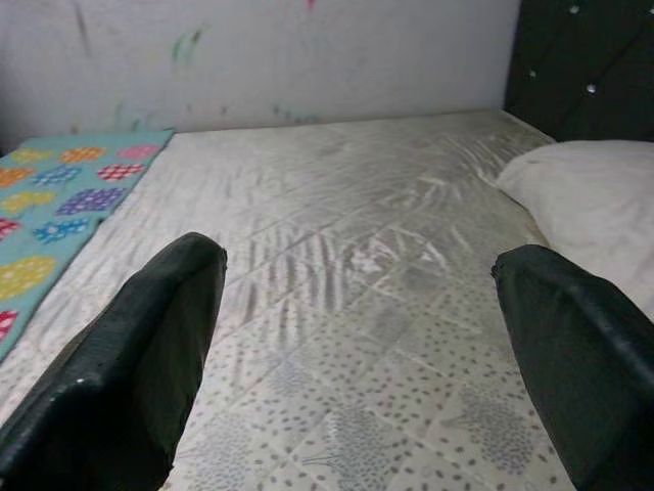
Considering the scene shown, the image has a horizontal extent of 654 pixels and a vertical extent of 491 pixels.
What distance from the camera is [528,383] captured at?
9.0cm

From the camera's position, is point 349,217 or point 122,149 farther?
point 122,149

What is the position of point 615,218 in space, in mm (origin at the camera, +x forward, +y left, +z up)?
(586, -419, 32)

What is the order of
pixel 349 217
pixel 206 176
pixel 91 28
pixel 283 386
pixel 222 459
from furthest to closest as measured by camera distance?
pixel 91 28 > pixel 206 176 > pixel 349 217 > pixel 283 386 > pixel 222 459

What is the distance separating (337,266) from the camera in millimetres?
721

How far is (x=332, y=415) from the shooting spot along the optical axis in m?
0.471

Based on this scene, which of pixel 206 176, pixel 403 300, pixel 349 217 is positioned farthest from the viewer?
pixel 206 176

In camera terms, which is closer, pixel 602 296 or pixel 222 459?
pixel 602 296

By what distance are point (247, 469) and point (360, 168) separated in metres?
0.826

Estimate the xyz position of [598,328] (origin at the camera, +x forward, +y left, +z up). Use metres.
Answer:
(0.067, -0.045, -0.015)

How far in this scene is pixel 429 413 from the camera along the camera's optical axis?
18.42 inches

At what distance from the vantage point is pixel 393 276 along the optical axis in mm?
691

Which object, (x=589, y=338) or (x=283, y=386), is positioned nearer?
(x=589, y=338)

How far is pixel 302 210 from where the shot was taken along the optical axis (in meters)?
0.910

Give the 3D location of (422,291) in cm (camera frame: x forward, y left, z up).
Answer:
(65.5, -15.7, -8.0)

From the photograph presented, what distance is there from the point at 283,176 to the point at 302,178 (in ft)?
0.175

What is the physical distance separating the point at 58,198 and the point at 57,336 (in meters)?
0.546

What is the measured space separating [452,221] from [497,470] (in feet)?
1.707

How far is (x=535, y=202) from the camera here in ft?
2.595

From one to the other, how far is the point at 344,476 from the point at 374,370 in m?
0.138

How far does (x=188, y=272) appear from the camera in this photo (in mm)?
80

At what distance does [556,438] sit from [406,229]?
29.75 inches

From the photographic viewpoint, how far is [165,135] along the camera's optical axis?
1.401 metres
